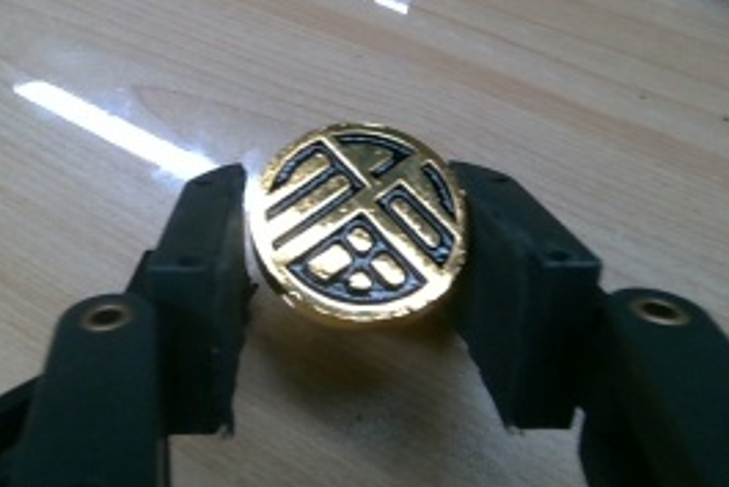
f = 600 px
The breadth of the round gold medallion is about 29 mm.
The photo places the round gold medallion at a depth of 81 mm.
